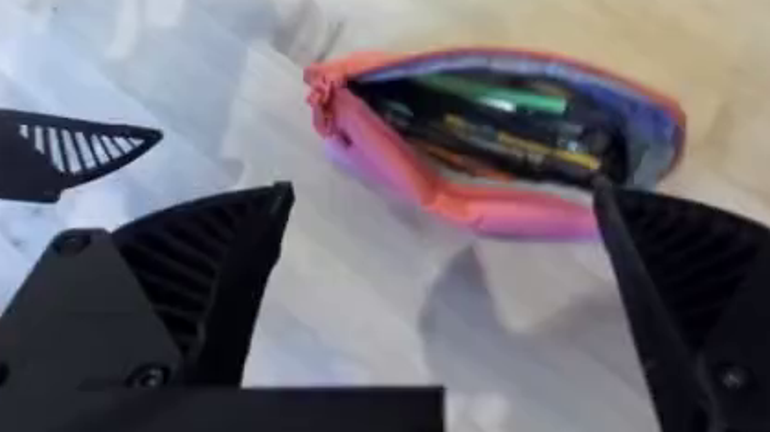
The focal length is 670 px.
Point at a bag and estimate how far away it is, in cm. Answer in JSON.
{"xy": [364, 85], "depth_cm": 39.4}
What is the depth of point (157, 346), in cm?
11.8
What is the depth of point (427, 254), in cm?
43.7
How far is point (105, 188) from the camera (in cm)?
49.2
